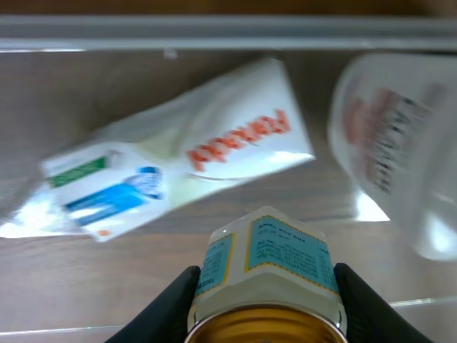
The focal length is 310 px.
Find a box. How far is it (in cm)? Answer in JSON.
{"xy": [175, 163], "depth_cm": 14.2}
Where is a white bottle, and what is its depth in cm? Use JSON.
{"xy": [422, 143], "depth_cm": 10.1}
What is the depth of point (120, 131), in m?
0.14
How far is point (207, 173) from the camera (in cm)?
14.6
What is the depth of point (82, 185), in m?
0.14
